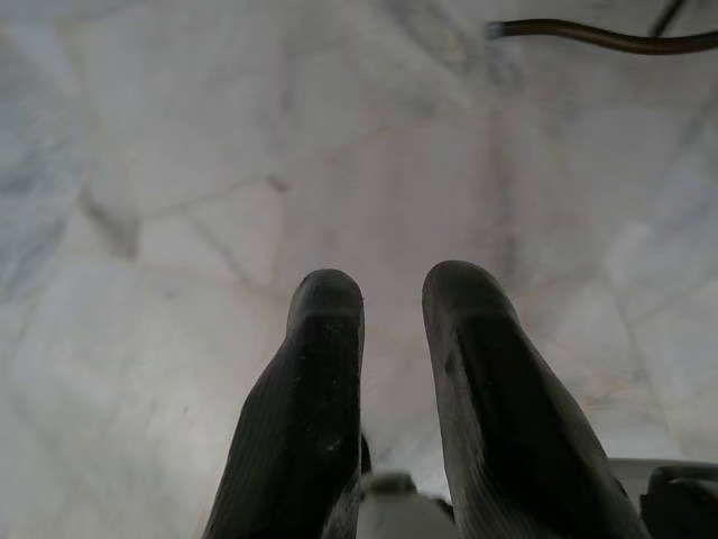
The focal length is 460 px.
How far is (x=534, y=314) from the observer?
2.204 feet

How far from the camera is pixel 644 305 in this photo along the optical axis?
709 mm

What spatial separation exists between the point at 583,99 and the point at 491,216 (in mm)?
321

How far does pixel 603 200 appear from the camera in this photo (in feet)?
2.501

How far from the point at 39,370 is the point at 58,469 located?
133mm

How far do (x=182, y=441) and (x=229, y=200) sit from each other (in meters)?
0.338

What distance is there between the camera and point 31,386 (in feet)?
1.967

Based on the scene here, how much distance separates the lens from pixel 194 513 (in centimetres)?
60.8

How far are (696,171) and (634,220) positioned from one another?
0.192m

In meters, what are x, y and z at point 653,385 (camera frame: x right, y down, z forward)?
(0.443, 0.182, 0.688)

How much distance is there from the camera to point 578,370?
67.3cm

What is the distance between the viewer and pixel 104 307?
0.619 m

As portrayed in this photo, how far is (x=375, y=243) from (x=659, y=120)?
607mm

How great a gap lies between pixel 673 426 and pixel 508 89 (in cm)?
58.5

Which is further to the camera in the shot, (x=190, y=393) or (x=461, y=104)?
(x=461, y=104)

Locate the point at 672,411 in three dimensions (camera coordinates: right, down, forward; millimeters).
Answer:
(472, 221, 687)

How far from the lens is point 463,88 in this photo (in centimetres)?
71.1

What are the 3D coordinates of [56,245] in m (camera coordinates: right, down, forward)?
(-0.418, -0.029, 0.618)

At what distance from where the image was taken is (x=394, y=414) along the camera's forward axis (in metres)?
0.637
